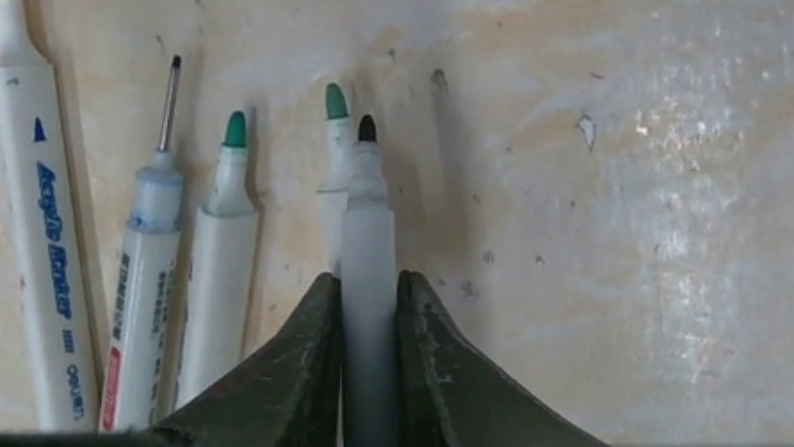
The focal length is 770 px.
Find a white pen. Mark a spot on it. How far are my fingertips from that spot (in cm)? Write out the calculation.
Where the fingertips would meet: pixel (375, 291), depth ≈ 14.9 cm
White pen: pixel (31, 134), depth ≈ 15.5 cm
Forward = object depth - fingertip depth = 15.5 - 14.9 = 0.6 cm
Right of the fingertips ≈ -7.0 cm
Down from the fingertips ≈ -3.1 cm
Distance = √(forward² + right² + down²) = √(0.6² + (-7.0)² + (-3.1)²) = 7.7 cm
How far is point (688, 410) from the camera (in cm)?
15.8
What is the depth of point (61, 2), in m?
0.157
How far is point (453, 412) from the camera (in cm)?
8.2
